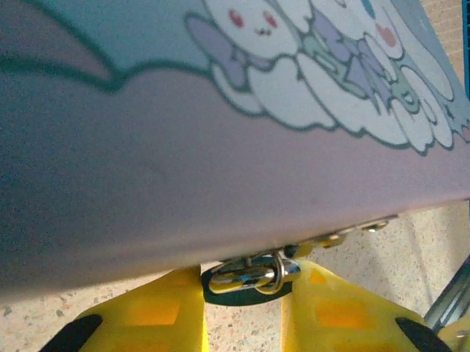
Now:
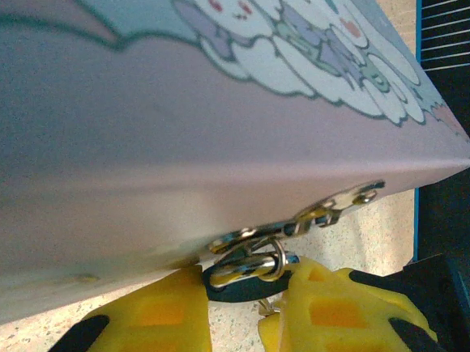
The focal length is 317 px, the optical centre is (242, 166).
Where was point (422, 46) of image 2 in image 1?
[469, 21]
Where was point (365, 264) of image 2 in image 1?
[420, 264]
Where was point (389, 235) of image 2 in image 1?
[444, 232]
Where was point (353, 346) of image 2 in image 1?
on the gripper
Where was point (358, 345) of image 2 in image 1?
on the gripper
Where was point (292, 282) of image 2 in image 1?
on the gripper
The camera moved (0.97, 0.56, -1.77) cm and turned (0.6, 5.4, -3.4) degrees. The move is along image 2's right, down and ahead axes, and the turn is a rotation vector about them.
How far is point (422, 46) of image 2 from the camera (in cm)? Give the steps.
Same point in image 1: (469, 21)
Lens distortion: small
With the camera's turn undone = (469, 21) rotated by (-0.6, -5.4, 3.4) degrees = (433, 46)
Shift in x = 433 - 422 = 11 px
Pixels from centre = 433 - 242 = 191 px
Depth = (focal length * move right - pixels from centre * move ahead) / shift = (317 * 0.97 - 191 * (-1.77)) / 11 = (307.49 - (-338.07)) / 11 = 645.56 / 11 = 58.7 cm
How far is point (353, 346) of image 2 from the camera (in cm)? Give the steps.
Same point in image 1: it moves with the camera, so can't triangulate
Estimated depth: about 5.8 cm
